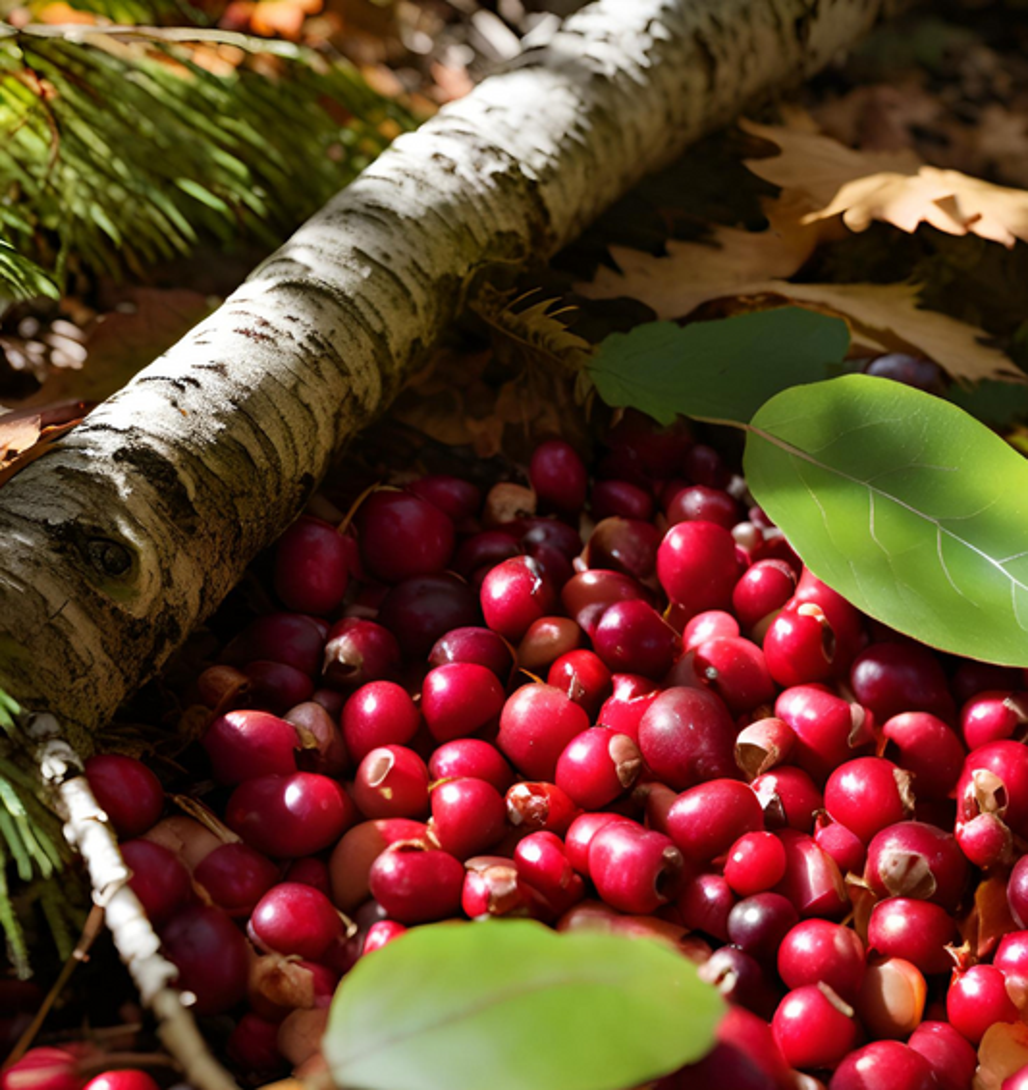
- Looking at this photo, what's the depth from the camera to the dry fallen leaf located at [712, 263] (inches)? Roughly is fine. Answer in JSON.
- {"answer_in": 11}
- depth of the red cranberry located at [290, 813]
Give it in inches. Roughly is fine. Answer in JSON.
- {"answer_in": 8}
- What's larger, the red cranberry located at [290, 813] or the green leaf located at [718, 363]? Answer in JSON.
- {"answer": "green leaf"}
